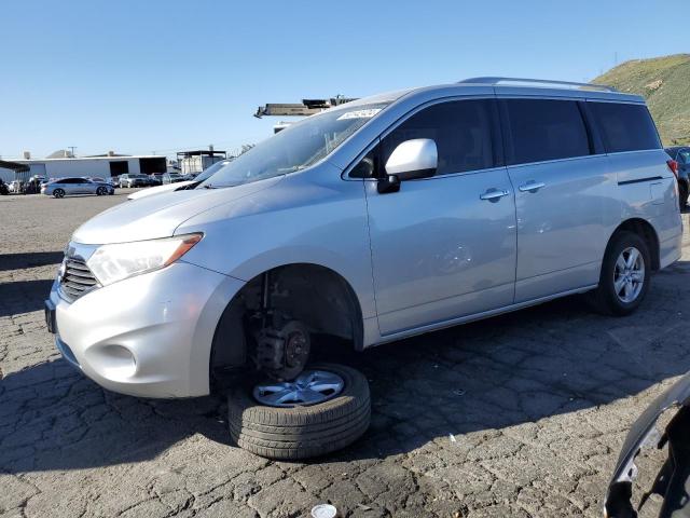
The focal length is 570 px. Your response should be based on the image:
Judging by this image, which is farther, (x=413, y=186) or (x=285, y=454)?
(x=413, y=186)

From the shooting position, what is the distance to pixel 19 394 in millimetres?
3863

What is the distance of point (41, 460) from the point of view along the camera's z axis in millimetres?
3010

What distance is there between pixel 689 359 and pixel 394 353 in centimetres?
210

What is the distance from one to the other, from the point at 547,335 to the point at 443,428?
6.25 feet

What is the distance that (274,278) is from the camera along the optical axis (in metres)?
3.23

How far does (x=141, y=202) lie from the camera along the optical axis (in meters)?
3.49

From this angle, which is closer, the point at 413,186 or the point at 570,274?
the point at 413,186

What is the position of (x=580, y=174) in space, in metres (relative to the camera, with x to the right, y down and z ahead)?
(1.86, -0.67, 4.50)

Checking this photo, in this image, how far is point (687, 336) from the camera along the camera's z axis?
4566mm

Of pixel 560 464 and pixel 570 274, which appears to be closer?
pixel 560 464

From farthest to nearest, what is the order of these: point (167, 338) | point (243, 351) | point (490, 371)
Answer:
point (490, 371) > point (243, 351) > point (167, 338)

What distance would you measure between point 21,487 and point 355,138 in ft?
8.41

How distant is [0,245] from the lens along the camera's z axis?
12.1 metres

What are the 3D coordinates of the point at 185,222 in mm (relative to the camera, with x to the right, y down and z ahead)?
(-799, -181, 2867)

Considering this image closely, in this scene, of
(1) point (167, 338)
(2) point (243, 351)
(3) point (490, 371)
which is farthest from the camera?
(3) point (490, 371)

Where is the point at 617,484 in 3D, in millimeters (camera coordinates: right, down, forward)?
(850, 702, 1782)

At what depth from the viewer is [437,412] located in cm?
338

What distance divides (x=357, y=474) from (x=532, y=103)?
10.4 feet

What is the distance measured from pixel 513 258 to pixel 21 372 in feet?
12.2

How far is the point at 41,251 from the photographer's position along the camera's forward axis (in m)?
10.7

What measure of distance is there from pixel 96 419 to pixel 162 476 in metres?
0.88

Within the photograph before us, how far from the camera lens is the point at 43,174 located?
66.5m
